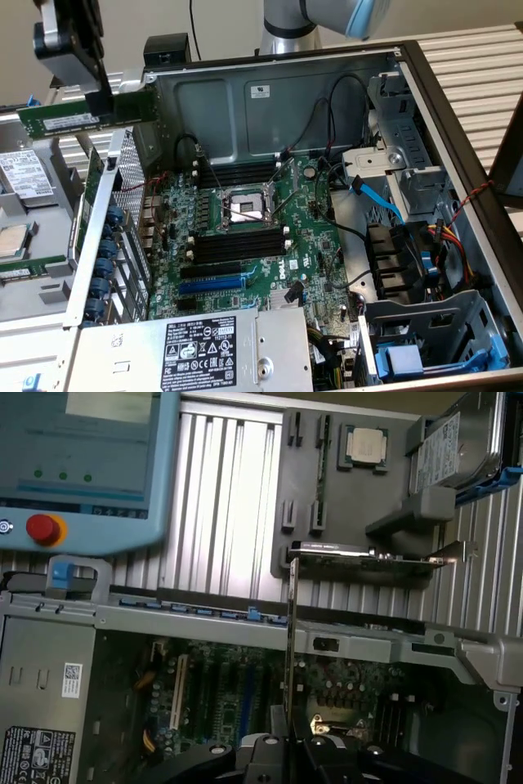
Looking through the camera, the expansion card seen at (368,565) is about 35.8 cm away.
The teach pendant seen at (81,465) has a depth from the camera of 37.1 cm.
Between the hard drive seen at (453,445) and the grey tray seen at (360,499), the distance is 11.5 cm.
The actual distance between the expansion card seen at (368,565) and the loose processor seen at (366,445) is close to 15.7 cm.
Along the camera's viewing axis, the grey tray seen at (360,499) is 41.0 cm out.
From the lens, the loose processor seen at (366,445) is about 39.6 cm away.
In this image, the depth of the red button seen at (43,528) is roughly 34.1 cm.
